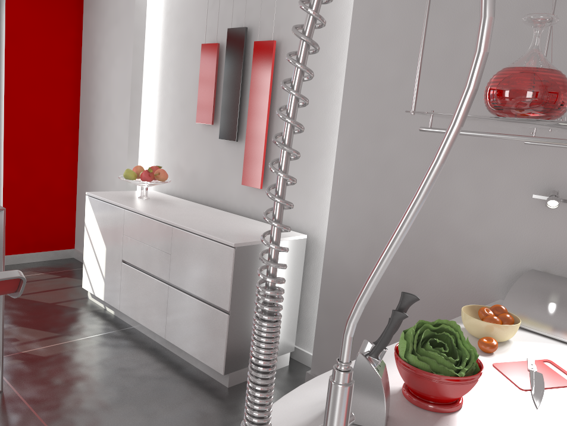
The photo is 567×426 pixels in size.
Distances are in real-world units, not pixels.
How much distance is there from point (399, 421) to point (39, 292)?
384 centimetres

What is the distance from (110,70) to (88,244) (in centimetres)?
163

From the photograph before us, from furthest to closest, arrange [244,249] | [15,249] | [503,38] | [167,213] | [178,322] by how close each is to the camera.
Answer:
1. [15,249]
2. [167,213]
3. [178,322]
4. [244,249]
5. [503,38]

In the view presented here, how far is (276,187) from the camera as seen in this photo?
0.60 metres

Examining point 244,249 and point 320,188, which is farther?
point 320,188

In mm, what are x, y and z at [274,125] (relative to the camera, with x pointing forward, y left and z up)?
(3632, 61, 602)

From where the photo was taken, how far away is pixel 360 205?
2.91m

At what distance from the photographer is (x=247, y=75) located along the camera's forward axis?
3.80m

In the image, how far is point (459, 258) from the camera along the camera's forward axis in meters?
2.51

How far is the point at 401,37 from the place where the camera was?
8.78 ft

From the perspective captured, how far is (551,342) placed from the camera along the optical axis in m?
1.91

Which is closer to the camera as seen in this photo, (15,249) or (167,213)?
(167,213)

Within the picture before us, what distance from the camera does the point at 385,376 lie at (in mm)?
1254

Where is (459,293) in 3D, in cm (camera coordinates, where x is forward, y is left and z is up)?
(252, -84, -39)

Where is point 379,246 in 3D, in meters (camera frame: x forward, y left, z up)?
(2.83, -0.52, -0.18)

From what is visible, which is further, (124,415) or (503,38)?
(124,415)

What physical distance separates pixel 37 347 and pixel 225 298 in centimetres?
136

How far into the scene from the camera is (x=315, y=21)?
554 mm

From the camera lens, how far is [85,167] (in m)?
5.17

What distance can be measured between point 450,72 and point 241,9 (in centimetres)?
188

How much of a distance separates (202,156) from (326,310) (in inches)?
68.9

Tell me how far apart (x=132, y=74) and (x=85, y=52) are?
0.90 m

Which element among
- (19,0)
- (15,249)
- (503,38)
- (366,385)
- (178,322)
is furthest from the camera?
(15,249)
